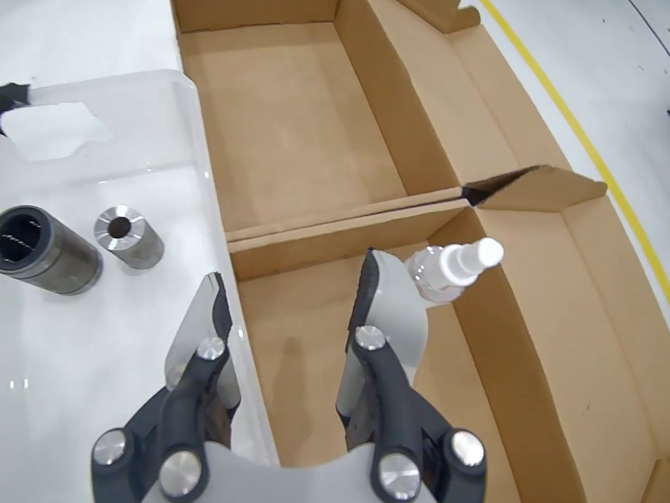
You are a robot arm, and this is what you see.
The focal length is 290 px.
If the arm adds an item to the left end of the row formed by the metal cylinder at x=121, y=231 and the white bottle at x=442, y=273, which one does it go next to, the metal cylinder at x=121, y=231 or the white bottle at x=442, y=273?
the metal cylinder
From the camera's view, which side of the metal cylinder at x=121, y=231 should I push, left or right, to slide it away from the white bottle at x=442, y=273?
right
